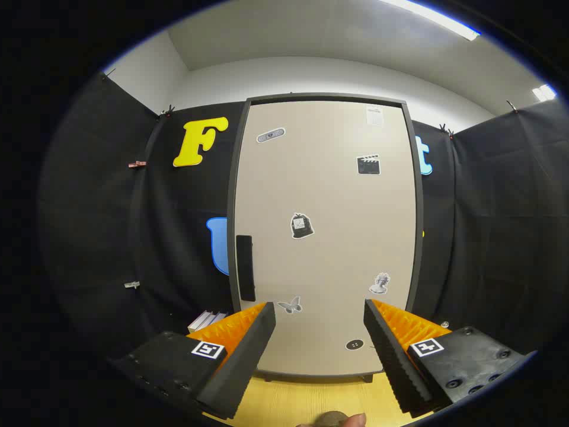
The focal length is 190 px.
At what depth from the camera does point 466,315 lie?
525 millimetres

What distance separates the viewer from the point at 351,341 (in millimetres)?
318

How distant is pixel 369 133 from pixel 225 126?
812mm

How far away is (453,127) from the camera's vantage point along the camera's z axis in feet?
2.946

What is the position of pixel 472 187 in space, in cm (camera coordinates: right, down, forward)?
(99.3, -18.6, 66.9)

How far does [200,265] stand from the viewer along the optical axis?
2.756 feet

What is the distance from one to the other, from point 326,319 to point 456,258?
92.6 cm

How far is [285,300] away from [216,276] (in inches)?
23.63

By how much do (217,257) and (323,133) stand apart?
0.700 m

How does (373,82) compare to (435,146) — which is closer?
(435,146)

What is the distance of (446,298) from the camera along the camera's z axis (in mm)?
711

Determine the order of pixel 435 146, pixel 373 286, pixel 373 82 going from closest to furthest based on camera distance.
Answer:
pixel 373 286, pixel 435 146, pixel 373 82

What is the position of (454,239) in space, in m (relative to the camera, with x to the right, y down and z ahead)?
(0.910, 0.158, 0.744)

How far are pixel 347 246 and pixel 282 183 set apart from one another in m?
0.178

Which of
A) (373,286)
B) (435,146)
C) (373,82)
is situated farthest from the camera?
(373,82)

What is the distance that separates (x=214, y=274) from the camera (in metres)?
0.833

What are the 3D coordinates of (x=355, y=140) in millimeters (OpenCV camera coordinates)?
(133, -168, 339)

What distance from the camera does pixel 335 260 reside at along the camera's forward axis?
1.098 ft

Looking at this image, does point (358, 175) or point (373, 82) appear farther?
point (373, 82)

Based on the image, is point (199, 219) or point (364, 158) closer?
point (364, 158)

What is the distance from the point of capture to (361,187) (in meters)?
0.332

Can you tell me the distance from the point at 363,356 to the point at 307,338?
6.06 inches

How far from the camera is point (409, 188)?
12.24 inches
